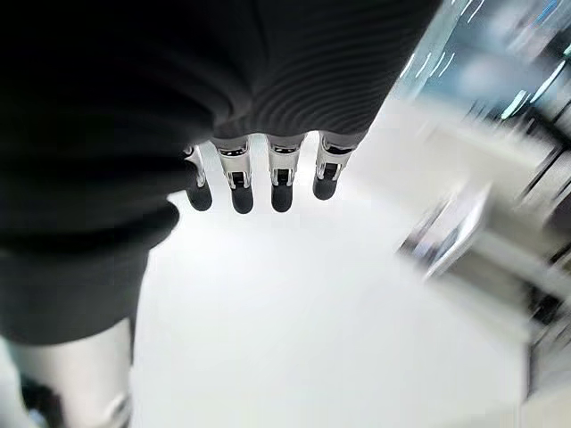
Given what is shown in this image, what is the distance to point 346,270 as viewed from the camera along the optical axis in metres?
0.867

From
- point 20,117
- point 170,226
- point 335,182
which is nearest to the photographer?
point 20,117

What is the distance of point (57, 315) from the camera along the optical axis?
0.206 feet

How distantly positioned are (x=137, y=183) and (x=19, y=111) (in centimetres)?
1.9

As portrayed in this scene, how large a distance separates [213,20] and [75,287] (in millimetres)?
60

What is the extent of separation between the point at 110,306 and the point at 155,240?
22 millimetres

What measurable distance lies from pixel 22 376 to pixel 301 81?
0.100 metres

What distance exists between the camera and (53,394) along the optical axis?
0.077 meters

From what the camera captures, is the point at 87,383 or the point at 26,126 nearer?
the point at 26,126

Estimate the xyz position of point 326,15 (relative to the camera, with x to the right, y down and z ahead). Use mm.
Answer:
(13, -49, 65)

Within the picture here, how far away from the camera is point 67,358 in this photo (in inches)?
2.81

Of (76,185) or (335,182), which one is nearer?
(76,185)

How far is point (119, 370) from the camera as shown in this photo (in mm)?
114

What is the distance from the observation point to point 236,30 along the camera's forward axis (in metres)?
0.045

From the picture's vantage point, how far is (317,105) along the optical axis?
0.064 metres

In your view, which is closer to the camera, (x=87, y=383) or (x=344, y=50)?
(x=344, y=50)

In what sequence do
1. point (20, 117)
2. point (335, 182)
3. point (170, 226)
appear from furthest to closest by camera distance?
point (335, 182) > point (170, 226) > point (20, 117)

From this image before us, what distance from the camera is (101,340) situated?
0.242 ft

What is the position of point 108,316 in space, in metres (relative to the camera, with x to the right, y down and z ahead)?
(-0.041, 0.022, 0.070)

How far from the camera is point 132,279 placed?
0.223 ft

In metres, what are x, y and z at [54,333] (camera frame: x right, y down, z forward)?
(-0.050, 0.025, 0.065)

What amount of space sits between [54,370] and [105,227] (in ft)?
0.159

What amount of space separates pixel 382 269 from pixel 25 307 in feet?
3.047
